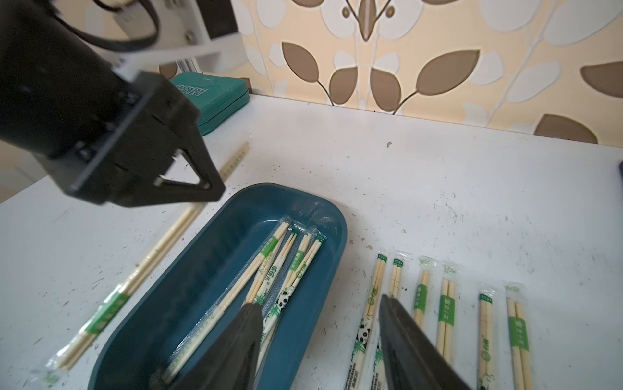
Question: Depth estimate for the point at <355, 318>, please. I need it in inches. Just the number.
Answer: 9.6

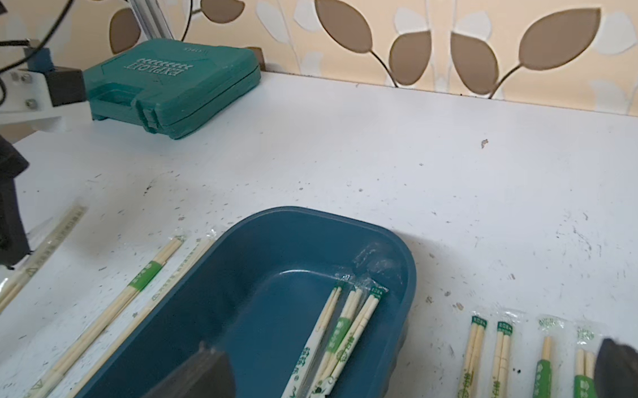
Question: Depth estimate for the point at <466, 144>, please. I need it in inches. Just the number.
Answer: 18.0

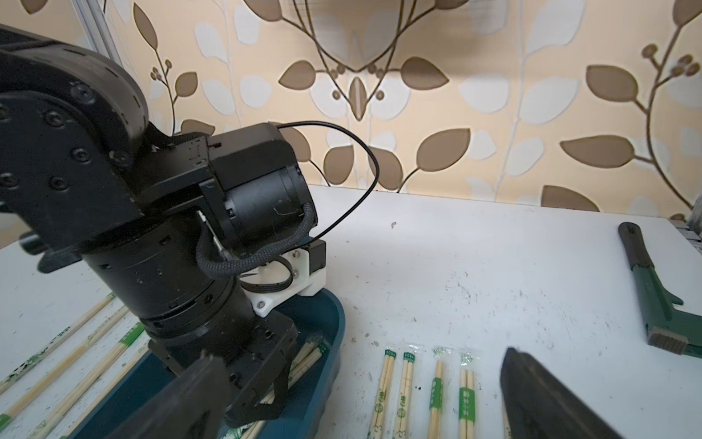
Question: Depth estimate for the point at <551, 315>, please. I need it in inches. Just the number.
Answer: 13.9

